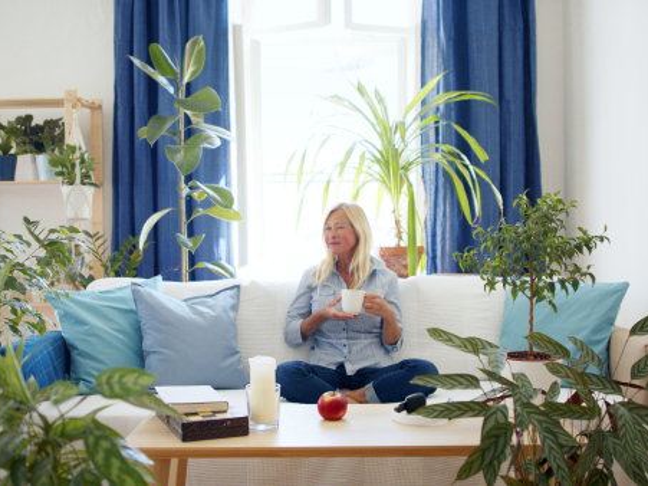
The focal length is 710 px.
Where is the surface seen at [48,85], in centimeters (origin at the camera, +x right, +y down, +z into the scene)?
(-150, -85, 385)

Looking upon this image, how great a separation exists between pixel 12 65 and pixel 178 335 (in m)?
2.29

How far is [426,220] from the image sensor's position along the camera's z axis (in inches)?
143

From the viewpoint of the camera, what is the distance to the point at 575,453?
3.73 ft

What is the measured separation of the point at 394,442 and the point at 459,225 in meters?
2.18

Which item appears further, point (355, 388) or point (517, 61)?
point (517, 61)

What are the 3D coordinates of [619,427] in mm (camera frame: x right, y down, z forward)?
(407, 254, 970)

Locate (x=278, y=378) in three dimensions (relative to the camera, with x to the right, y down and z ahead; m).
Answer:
(-0.16, 0.46, 2.41)

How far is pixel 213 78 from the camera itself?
12.0 ft

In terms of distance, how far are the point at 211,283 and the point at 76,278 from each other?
97 centimetres

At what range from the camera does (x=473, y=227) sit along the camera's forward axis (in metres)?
3.54

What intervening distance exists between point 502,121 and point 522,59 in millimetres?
329

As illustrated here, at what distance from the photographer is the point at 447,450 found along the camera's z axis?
150 centimetres

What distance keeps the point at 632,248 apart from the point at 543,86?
1.18 metres

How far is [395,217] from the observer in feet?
10.6

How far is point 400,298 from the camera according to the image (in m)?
2.66

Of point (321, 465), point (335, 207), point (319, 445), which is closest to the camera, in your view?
point (319, 445)

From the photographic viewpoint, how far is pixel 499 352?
1225mm

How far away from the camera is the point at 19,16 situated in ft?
12.7

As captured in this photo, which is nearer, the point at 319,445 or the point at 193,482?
the point at 319,445

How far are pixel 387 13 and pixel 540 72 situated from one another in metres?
0.88

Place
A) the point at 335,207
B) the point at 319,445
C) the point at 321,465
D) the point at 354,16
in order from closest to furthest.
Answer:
the point at 319,445
the point at 321,465
the point at 335,207
the point at 354,16

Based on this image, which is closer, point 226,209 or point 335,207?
point 335,207
